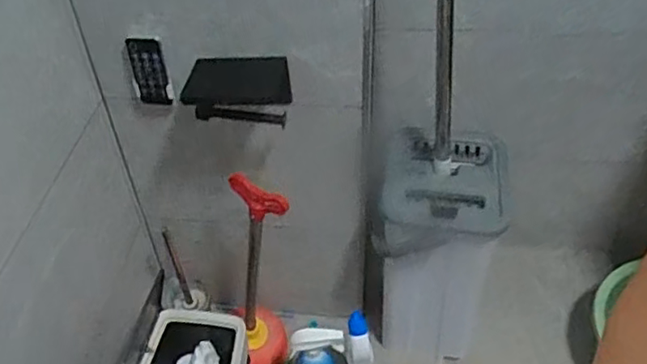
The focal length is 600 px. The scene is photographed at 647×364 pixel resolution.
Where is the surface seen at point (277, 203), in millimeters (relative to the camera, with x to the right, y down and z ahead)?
(-73, 33, 941)

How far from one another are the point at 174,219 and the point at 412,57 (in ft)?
1.760

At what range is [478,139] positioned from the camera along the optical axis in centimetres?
109.3

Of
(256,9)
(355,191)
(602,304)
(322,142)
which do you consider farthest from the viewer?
(602,304)

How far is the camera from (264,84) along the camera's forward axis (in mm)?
867

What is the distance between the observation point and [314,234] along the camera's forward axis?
1149 millimetres

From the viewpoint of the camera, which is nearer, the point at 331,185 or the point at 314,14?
the point at 314,14

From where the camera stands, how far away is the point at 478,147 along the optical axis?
1085 mm

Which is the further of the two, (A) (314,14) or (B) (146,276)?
(B) (146,276)

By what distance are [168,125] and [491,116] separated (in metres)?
0.586

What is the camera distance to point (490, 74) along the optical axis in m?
1.094

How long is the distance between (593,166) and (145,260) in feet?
2.847

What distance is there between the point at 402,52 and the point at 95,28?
519 mm

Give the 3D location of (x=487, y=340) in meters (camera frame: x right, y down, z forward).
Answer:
(0.322, 0.315, 1.263)

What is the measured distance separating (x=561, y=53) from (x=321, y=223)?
515 millimetres

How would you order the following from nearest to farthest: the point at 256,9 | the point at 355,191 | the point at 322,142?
the point at 256,9, the point at 322,142, the point at 355,191

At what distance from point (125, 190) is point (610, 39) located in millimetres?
869

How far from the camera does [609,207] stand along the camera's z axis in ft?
4.190

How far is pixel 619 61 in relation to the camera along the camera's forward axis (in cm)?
110.7

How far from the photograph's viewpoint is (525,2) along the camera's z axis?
1.012 meters

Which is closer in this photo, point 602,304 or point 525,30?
point 525,30

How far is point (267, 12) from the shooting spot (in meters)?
0.849

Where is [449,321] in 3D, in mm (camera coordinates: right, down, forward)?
(250, 278, 1262)
